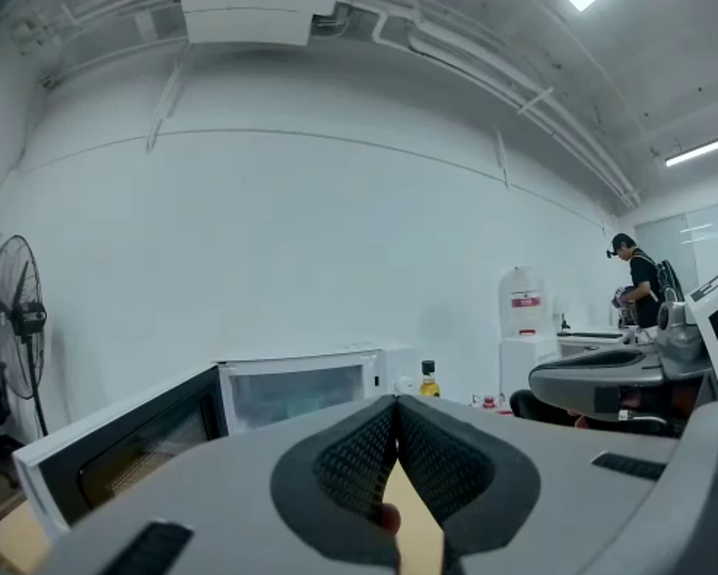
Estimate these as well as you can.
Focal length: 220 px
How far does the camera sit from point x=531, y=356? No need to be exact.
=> 1.1 m
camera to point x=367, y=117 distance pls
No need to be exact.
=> 1.2 m
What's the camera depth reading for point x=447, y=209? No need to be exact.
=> 1.3 m
